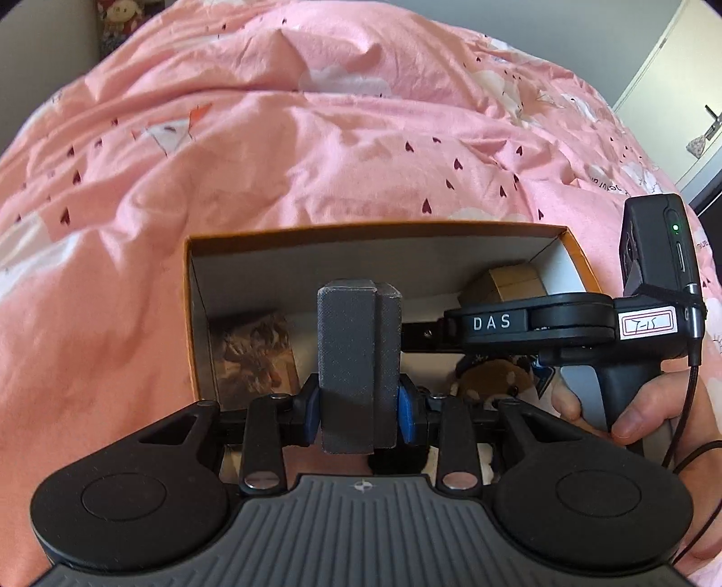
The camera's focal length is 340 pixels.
How distant is the orange cardboard box seen at x=375, y=233 from the dark grey box seen at x=357, y=361 in centimetres?
about 8.9 centimetres
The point at x=179, y=67 — depth in centimetres?
about 32.8 centimetres
If I'm looking through this camera, how far away is the brown plush toy seen at x=492, y=382 in centimetres?
about 23.3 centimetres
depth from camera for the dark grey box seen at x=357, y=361
(Unit: centimetres)
about 12.9 centimetres
Estimate depth: the orange cardboard box seen at x=375, y=233. (Unit: centimetres)
about 19.1 centimetres
distance camera the brown printed box seen at x=255, y=357
(Unit: centimetres)
about 22.1 centimetres
Tell me if the pink heart-print duvet seen at x=316, y=149 is farther away than the point at x=225, y=153.
yes
